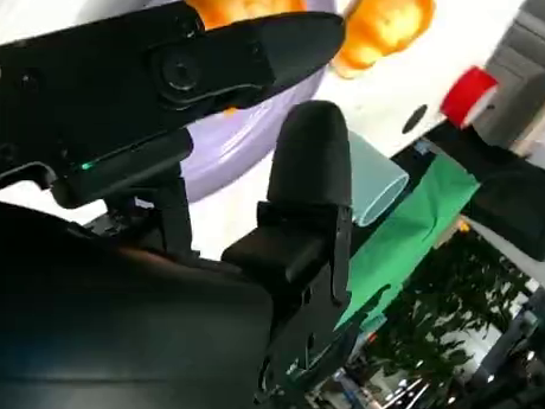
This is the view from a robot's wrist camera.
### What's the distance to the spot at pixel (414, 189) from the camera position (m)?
1.10 m.

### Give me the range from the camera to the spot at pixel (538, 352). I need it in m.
4.34 m.

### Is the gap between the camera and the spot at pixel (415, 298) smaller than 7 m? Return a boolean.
True

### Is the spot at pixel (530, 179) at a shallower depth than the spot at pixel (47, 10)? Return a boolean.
False

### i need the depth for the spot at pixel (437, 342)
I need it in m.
4.34 m.

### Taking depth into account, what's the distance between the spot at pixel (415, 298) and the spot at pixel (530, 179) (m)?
3.18 m.

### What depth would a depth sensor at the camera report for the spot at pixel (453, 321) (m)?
4.28 m.

